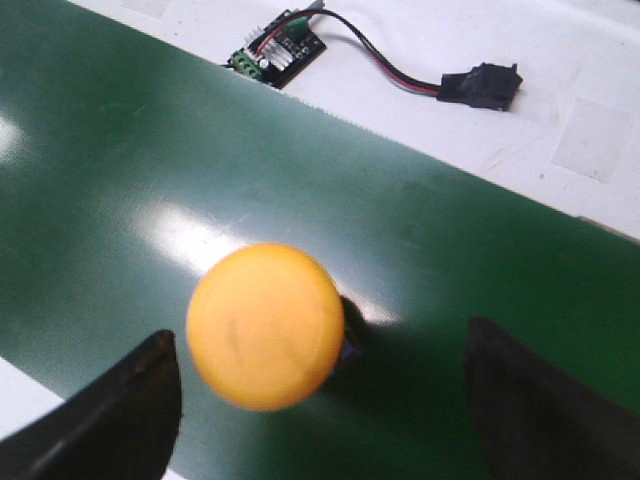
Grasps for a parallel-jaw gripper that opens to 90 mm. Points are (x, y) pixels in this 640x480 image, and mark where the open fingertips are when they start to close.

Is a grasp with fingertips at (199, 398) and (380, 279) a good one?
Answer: Yes

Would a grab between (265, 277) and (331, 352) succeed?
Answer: No

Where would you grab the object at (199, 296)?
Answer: [[263, 437], [303, 224]]

